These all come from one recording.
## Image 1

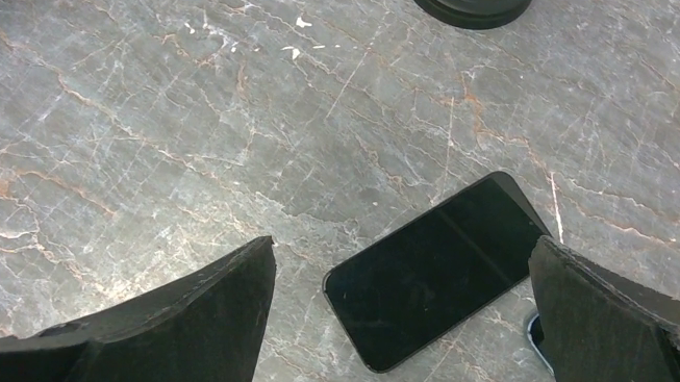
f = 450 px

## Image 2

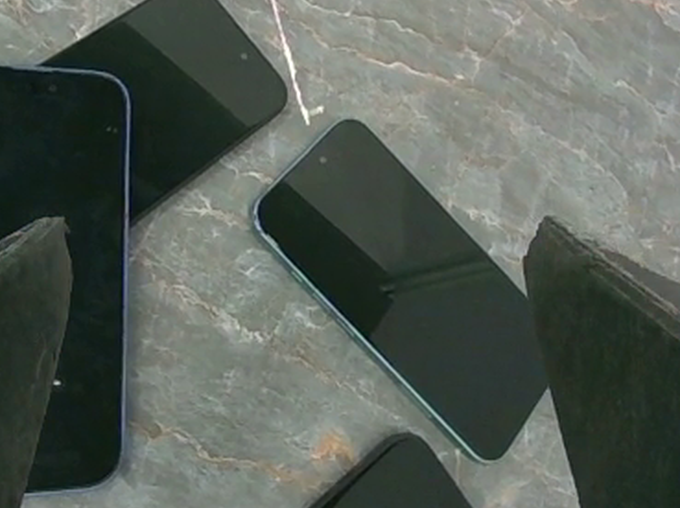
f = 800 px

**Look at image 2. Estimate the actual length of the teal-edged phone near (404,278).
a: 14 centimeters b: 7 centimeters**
a

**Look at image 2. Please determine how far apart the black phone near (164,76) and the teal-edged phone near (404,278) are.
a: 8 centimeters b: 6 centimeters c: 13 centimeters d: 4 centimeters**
c

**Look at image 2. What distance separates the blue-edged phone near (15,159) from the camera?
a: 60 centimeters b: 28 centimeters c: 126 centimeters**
b

